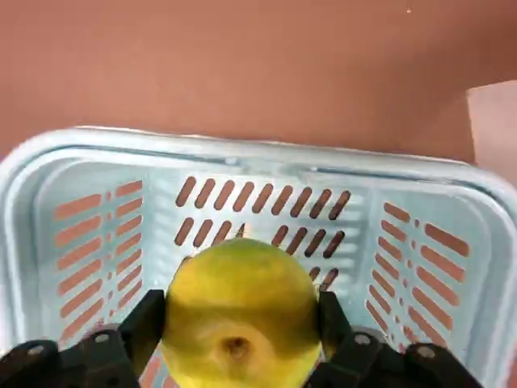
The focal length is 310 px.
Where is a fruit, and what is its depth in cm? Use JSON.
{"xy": [241, 323], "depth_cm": 12.5}
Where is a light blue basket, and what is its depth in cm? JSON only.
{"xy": [105, 209], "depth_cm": 26.8}
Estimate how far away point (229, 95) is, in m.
0.333
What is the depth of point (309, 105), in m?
0.334
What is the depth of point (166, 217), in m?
0.361
